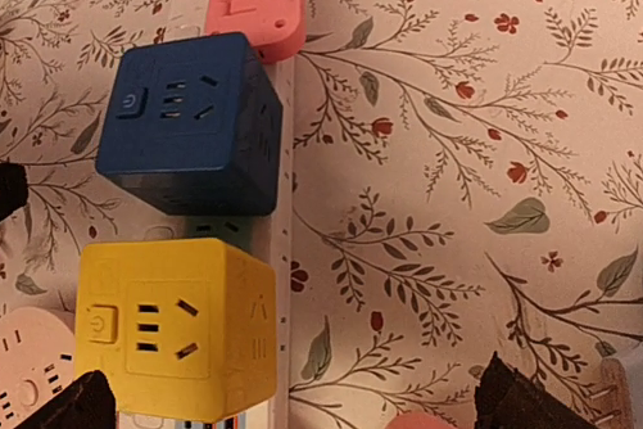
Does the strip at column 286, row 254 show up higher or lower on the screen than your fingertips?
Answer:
In the image, the strip at column 286, row 254 appears higher than the fingertips.
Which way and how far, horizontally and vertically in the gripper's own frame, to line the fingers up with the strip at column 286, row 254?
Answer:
It's 0.3 centimetres left and 3.6 centimetres down in the gripper's frame.
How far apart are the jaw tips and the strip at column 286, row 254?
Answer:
It's 11.6 centimetres.
